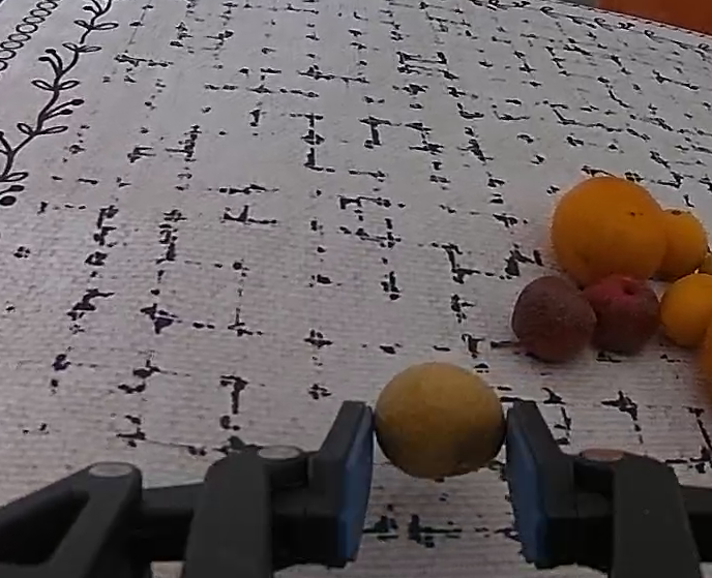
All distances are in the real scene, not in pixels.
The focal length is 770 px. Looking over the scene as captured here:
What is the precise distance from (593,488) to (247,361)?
0.115 meters

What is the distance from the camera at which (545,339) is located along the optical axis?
0.212 meters

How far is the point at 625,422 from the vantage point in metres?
0.204

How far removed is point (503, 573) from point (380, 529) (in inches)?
1.16

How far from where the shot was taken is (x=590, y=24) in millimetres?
466

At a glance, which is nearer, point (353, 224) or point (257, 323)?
point (257, 323)

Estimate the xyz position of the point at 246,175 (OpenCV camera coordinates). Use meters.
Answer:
(-0.038, -0.039, 0.261)

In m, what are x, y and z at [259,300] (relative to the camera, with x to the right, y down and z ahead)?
(-0.027, 0.003, 0.217)

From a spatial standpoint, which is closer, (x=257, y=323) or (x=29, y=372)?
(x=29, y=372)

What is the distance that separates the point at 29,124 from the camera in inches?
10.59

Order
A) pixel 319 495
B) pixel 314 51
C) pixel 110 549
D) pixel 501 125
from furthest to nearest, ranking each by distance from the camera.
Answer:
pixel 314 51
pixel 501 125
pixel 319 495
pixel 110 549

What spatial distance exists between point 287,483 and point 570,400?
124mm

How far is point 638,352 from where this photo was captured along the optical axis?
0.747 feet

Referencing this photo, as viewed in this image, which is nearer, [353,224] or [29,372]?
[29,372]

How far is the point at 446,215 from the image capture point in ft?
0.849

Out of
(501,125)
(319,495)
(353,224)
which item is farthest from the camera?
(501,125)

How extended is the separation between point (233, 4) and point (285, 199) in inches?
7.25

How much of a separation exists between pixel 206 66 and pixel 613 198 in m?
0.187

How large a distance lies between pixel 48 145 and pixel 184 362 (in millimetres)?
115

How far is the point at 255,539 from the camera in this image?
82 millimetres

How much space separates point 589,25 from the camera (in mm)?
464

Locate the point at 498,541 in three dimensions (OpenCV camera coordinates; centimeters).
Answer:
(3.2, 5.9, 17.1)

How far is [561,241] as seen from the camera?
0.787 feet
